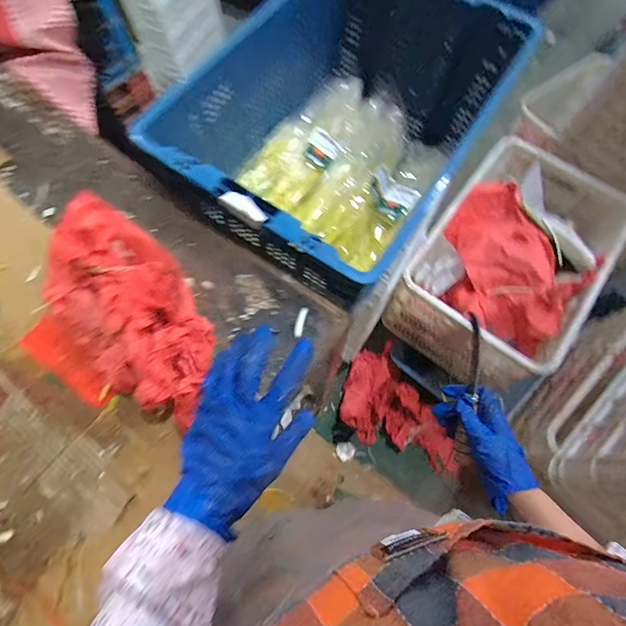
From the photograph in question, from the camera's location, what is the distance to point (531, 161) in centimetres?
115.7

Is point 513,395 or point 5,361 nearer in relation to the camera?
point 5,361

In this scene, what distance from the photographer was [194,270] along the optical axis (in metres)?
0.524

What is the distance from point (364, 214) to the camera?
763 mm

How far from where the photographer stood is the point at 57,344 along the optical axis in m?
0.463

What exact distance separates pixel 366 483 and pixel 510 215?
2.879 feet

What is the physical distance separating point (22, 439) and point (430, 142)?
0.936 meters

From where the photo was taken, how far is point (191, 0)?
1.270 meters

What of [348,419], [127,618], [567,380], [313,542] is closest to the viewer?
[127,618]

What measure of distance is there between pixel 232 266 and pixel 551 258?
0.845 m

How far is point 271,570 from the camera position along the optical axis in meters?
0.499

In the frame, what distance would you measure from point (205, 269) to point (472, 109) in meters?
0.663

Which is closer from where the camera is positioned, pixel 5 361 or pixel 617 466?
pixel 5 361

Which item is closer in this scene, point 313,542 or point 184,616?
point 184,616

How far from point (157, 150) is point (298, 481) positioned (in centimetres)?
101.6

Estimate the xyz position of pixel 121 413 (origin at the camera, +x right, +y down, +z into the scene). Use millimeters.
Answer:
(-217, 114, 437)

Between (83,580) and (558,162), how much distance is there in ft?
4.778

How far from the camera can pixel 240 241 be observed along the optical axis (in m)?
0.535

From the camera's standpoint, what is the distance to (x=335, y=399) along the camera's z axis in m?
1.272

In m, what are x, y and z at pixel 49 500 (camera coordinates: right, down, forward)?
(-0.280, 0.199, 0.410)

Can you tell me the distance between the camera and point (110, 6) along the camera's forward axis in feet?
3.282

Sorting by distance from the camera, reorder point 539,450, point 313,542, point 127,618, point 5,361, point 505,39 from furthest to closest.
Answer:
1. point 539,450
2. point 505,39
3. point 313,542
4. point 5,361
5. point 127,618

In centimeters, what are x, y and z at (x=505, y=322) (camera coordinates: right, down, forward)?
(50.5, 2.6, 101.5)
